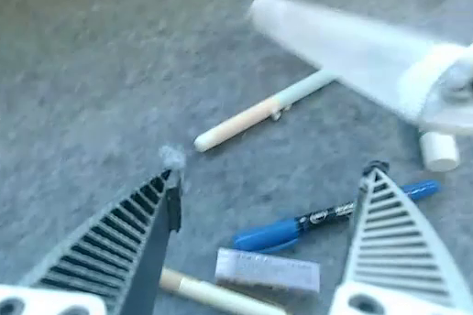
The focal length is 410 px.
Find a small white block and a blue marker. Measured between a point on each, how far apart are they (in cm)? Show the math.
Small white block: at (267, 269), depth ≈ 24.2 cm
Blue marker: at (302, 224), depth ≈ 26.3 cm
Gap in the image plane ≈ 3.3 cm
Depth gap = 26.3 - 24.2 = 2.1 cm
Distance = √(gap in the image plane² + depth gap²) = √(3.3² + 2.1²) = 3.9 cm
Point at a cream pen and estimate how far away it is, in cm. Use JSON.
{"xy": [228, 300], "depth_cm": 23.9}
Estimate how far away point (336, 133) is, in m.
0.31
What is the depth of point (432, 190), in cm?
27.5
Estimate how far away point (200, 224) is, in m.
0.27
